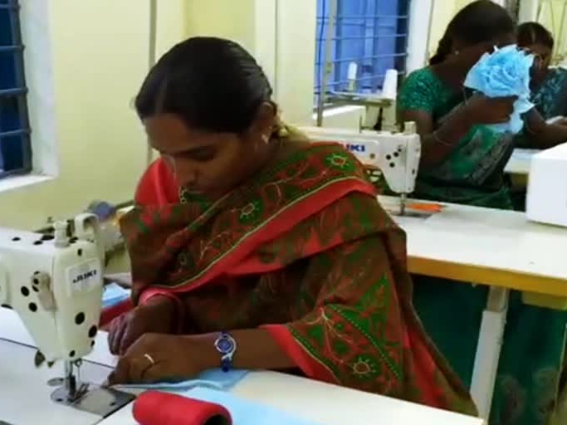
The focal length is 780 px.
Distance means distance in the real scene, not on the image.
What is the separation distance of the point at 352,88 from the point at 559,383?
1.63 metres

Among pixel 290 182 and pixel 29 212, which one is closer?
pixel 290 182

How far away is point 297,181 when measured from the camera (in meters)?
1.18

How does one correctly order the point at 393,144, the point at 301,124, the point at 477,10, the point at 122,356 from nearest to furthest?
the point at 122,356
the point at 393,144
the point at 477,10
the point at 301,124

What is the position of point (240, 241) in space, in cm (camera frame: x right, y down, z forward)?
(-6, 4, 117)

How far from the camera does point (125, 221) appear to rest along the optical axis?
1306 millimetres

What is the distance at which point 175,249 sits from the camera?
49.2 inches

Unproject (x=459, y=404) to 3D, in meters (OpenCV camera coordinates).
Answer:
(0.28, 0.30, 1.24)

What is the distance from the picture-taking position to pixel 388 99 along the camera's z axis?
3080 mm

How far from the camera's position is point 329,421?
96cm

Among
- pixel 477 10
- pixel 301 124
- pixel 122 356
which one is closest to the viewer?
pixel 122 356

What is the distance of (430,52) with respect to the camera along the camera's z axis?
4.12 meters

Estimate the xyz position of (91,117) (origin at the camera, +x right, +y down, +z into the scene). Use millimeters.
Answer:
(-522, -259, 2128)

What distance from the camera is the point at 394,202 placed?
2262 millimetres

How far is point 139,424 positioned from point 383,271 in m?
0.40

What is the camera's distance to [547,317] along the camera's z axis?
2.06 metres

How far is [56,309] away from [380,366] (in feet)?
1.48

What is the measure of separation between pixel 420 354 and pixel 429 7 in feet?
10.6

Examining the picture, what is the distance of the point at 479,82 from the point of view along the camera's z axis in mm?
1977

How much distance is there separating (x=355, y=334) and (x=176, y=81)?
0.43m

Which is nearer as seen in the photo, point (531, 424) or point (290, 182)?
point (290, 182)

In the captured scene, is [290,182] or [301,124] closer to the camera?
[290,182]

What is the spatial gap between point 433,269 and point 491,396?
0.35 meters
